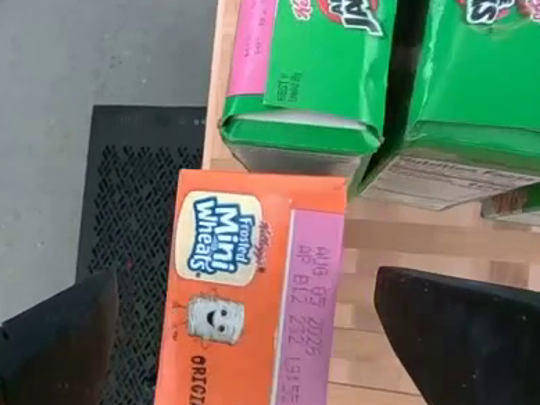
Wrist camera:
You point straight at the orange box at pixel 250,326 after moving 0.0 in right and 0.3 in down.
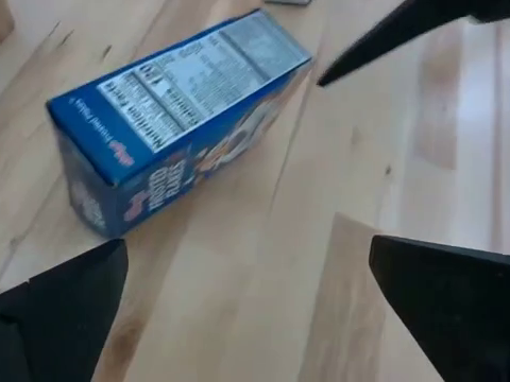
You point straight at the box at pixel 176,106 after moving 1.0 in left and 1.6 in up.
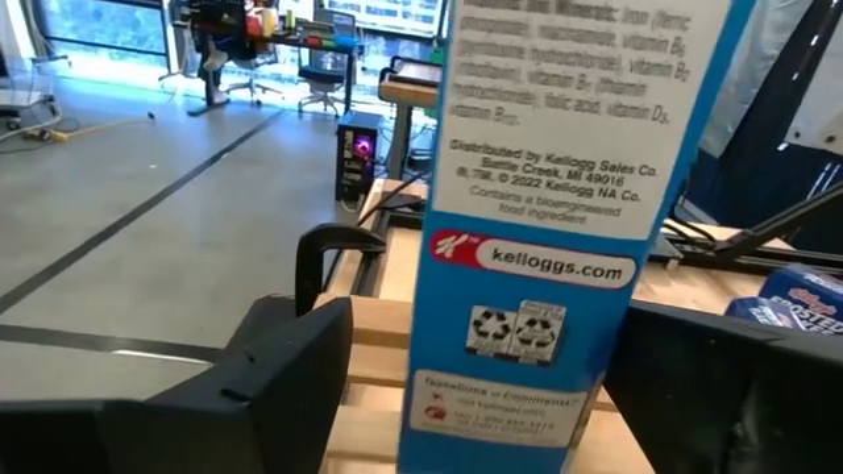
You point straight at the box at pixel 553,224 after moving 0.5 in right and 1.2 in up.
